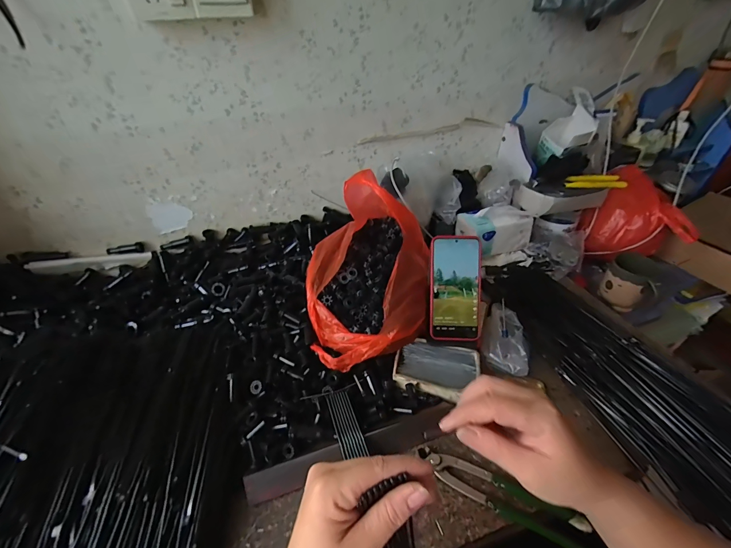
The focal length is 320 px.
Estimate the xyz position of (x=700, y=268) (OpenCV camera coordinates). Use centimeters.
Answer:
(80.0, -1.3, 77.0)

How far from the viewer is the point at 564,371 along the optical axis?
0.512m

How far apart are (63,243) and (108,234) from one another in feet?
0.269

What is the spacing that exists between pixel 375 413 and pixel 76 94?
0.697m

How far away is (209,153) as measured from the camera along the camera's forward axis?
0.639 metres

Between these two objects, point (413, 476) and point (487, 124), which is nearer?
point (413, 476)

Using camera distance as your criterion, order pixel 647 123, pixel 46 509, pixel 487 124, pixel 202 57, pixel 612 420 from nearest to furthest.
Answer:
pixel 46 509, pixel 612 420, pixel 202 57, pixel 487 124, pixel 647 123

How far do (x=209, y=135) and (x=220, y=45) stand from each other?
15.2 centimetres

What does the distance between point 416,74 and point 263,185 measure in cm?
40.4

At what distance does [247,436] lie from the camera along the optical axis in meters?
0.427

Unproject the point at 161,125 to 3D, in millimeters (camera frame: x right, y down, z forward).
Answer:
(-373, -270, 589)

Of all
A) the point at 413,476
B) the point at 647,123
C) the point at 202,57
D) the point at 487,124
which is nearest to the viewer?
the point at 413,476

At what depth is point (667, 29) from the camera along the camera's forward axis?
86.3 cm

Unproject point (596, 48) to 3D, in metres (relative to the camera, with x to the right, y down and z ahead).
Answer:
(0.548, -0.534, 0.764)

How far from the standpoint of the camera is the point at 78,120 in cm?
55.0

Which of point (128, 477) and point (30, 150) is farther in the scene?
point (30, 150)

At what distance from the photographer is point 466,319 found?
0.510 m

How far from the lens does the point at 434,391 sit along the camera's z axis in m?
0.493

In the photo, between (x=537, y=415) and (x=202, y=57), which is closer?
(x=537, y=415)

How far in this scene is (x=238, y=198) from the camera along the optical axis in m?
0.715

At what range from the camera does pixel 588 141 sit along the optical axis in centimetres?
79.2

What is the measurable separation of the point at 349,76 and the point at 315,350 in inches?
21.02

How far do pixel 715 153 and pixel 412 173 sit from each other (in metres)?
1.052
